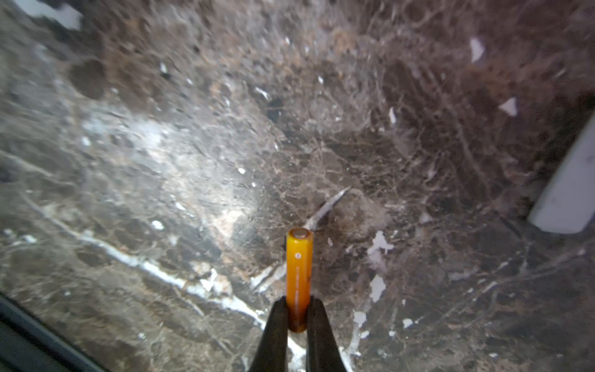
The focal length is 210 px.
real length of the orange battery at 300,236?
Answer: 4.4 centimetres
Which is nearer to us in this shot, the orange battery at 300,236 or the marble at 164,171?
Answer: The orange battery
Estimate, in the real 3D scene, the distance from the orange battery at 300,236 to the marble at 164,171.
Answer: 7.5 centimetres
